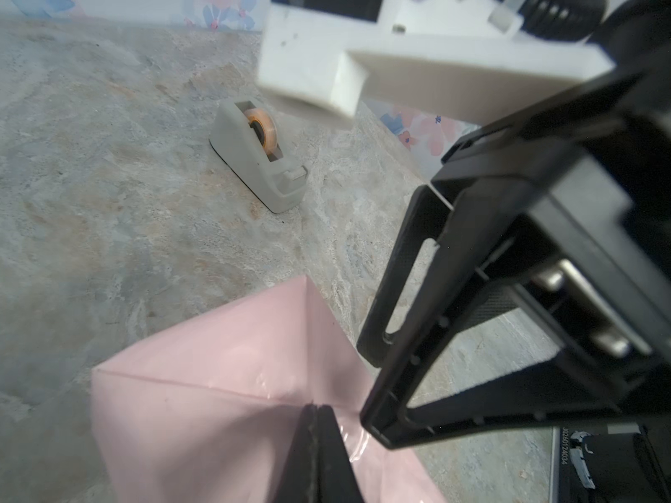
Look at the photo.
**How far off is the spot at (350, 141) from whoever took this picture, in cm? Tell me briefly.**
The depth is 48.0 centimetres.

**what is distance of the spot at (240, 122) to the camera
(in cm) Tell me briefly.**
28.9 centimetres, roughly.

**Work out how far the spot at (443, 32) is from the camera's viewpoint. (in cm) Tell me briefly.**
8.3 centimetres or so.

**Need to know how much deeper the spot at (108, 328) is than the spot at (538, 293). (in cm) Tell me briefly.**
Roughly 11.7 centimetres farther from the camera.

